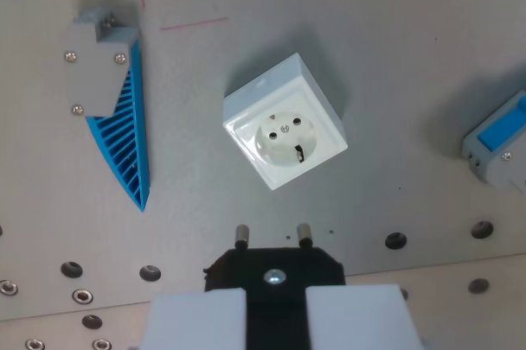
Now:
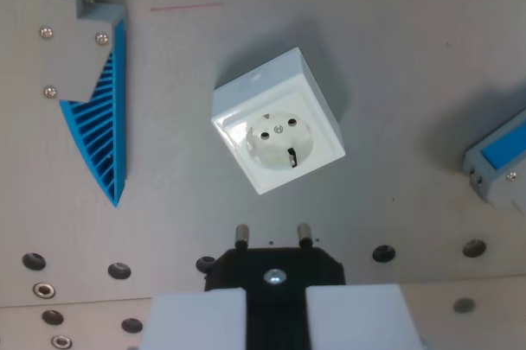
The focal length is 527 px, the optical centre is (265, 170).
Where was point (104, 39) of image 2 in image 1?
[122, 58]
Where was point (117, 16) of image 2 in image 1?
[132, 38]
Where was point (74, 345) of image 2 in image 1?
[113, 347]
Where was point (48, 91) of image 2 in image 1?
[75, 109]
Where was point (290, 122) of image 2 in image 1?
[295, 121]
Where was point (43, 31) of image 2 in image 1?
[68, 55]
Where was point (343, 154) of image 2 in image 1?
[345, 147]
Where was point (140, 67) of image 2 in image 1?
[156, 82]
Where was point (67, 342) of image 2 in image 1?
[106, 345]
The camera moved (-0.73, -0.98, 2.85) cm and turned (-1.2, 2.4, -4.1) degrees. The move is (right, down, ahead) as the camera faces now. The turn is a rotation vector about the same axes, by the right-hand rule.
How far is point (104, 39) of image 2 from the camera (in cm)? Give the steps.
Same point in image 1: (122, 58)
Lens distortion: small
Corrected for the turn = (122, 58) rotated by (1.2, -2.4, 4.1) degrees = (106, 34)
Parallax in y = 34 - 39 = -5 px, too small to triangulate
Depth ≈ 29.3 cm
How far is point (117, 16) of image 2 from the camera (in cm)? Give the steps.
Same point in image 1: (132, 38)
Lens distortion: small
Corrected for the turn = (132, 38) rotated by (1.2, -2.4, 4.1) degrees = (118, 15)
Parallax in x = 118 - 117 = 1 px, too small to triangulate
Depth ≈ 30.1 cm
